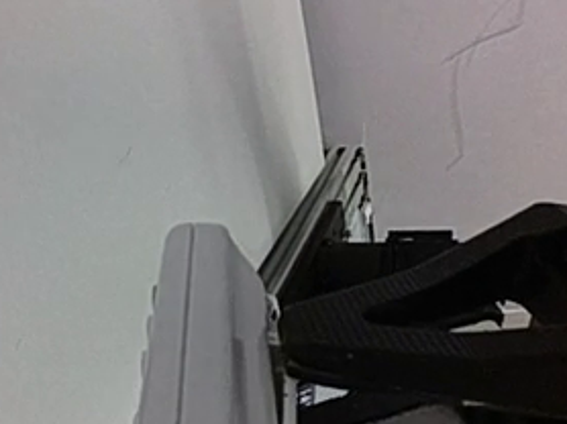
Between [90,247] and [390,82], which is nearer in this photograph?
[90,247]

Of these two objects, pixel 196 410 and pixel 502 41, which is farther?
pixel 502 41

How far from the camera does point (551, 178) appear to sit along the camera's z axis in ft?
2.380

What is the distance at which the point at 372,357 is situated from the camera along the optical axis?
11.8cm

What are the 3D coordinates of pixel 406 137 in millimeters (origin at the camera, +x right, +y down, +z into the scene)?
(135, -81, 750)

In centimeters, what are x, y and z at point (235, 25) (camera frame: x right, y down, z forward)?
(-3.4, -14.0, 51.0)

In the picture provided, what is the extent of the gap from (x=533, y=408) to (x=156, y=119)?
310mm

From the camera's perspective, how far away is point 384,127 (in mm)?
752

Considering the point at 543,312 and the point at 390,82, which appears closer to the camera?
the point at 543,312

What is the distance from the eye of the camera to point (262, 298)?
0.438 feet

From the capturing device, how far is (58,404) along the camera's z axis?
293 millimetres

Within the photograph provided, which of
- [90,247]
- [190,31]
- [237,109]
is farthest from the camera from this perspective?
[237,109]

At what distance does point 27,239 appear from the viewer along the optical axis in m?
0.279

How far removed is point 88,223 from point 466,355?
244 mm

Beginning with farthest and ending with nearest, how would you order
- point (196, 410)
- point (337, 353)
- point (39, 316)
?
point (39, 316), point (337, 353), point (196, 410)

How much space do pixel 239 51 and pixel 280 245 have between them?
16.9 centimetres

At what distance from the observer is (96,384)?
324 mm

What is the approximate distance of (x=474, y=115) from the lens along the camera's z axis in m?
0.721

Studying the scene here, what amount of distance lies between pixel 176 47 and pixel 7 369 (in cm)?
23.0

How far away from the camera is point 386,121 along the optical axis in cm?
74.8

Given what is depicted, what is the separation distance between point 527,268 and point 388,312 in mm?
40

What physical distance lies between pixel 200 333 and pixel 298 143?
0.548 m

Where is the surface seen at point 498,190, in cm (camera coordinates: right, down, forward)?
(23.8, -2.5, 74.8)
